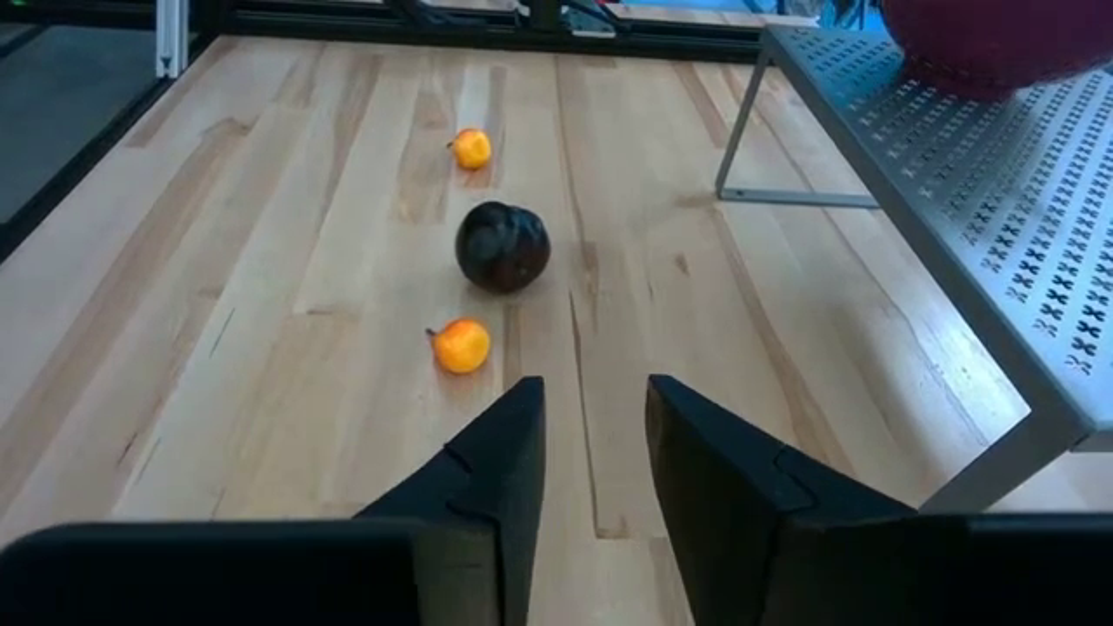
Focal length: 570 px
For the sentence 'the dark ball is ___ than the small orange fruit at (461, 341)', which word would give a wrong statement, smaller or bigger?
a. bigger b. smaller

b.

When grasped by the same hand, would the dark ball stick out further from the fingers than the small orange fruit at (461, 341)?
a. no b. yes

b.

